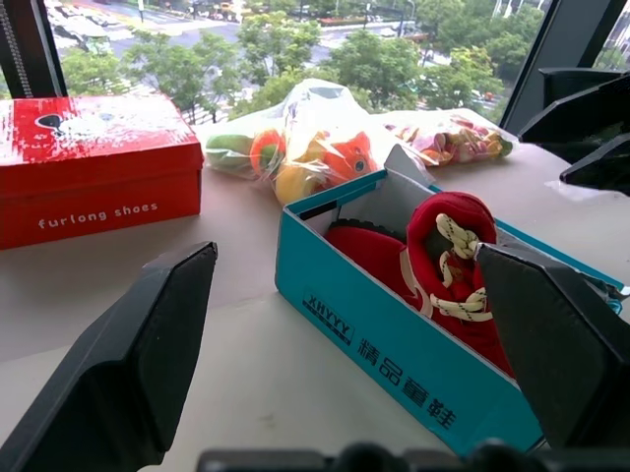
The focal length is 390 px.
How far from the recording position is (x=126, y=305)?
0.067 meters

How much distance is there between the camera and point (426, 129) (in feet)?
1.635

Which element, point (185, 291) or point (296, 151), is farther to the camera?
point (296, 151)

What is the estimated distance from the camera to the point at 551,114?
23.8cm

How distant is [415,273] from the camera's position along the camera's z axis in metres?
0.233

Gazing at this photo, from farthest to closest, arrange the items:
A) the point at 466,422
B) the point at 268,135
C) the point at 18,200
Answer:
the point at 268,135
the point at 18,200
the point at 466,422

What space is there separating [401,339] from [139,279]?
0.164 m

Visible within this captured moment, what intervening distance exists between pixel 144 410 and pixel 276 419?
6.46 inches

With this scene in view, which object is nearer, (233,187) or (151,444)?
(151,444)

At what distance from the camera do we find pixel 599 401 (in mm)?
61

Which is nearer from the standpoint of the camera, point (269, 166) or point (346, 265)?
point (346, 265)

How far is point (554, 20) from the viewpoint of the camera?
102.9cm

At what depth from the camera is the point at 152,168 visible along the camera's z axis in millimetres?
321

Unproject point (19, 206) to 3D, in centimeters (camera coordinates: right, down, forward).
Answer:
(-21.9, -2.3, 28.3)

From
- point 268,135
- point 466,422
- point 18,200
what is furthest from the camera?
point 268,135

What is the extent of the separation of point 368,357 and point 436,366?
48 millimetres

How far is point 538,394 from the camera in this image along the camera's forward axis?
7.6cm

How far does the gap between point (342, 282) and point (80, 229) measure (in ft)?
0.762

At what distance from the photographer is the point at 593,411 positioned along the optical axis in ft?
0.204

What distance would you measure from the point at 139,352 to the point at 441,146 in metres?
0.490

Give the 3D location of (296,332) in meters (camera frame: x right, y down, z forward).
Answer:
(-0.013, 0.064, 0.259)

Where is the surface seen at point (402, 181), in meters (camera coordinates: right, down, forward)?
(0.066, -0.043, 0.303)

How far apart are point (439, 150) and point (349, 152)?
19.2 centimetres
